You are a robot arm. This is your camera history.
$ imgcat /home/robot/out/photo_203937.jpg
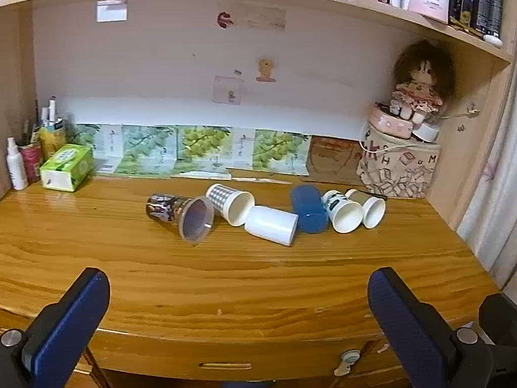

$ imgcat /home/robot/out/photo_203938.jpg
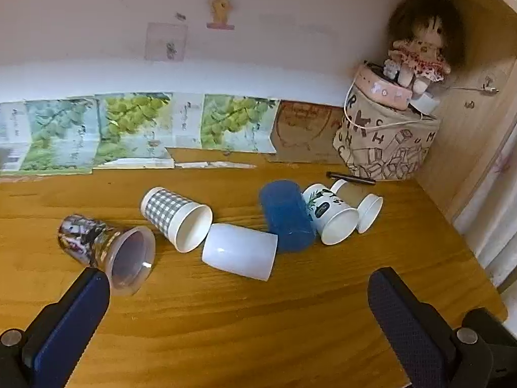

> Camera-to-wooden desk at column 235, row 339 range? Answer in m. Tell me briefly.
Depth: 0.332 meters.
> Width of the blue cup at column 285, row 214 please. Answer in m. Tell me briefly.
Around 0.066 meters, I'd say.
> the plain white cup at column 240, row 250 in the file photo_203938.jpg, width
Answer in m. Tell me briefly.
Around 0.061 meters, I'd say.
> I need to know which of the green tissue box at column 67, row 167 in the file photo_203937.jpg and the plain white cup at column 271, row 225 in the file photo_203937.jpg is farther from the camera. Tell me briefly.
The more distant is the green tissue box.
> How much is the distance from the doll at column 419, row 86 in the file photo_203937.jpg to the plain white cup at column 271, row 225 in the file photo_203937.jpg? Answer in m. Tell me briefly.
Best guess: 0.528 meters.
